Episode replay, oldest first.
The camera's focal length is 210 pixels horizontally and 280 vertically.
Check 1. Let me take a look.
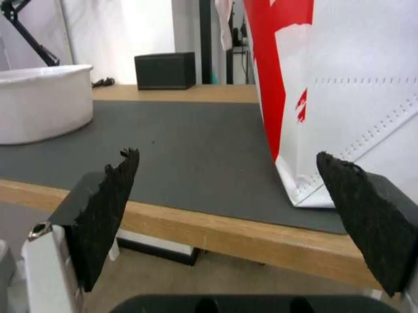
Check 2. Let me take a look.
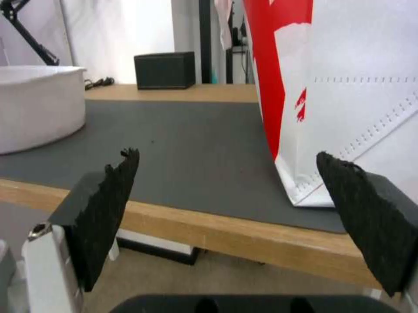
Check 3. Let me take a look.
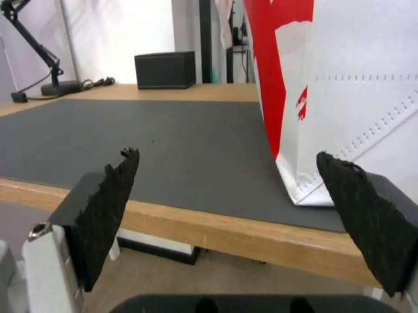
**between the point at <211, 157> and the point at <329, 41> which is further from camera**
The point at <211, 157>.

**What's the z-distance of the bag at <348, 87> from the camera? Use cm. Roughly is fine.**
~19 centimetres.

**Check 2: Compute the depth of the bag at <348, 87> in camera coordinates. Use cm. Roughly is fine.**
~19 centimetres.

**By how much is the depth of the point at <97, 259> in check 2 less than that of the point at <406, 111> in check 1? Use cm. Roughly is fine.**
10 centimetres.

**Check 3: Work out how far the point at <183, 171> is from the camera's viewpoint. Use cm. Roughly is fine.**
~33 centimetres.

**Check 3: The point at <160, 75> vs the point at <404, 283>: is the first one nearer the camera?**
No.

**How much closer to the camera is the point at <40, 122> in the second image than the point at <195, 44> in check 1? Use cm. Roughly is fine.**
64 centimetres.

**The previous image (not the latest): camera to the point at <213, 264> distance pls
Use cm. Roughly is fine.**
~123 centimetres.

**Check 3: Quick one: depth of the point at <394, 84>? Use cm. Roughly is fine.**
~18 centimetres.

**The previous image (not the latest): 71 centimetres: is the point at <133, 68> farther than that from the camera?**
Yes.

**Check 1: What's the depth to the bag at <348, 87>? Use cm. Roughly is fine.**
~19 centimetres.

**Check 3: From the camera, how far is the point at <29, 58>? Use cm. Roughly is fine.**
~107 centimetres.

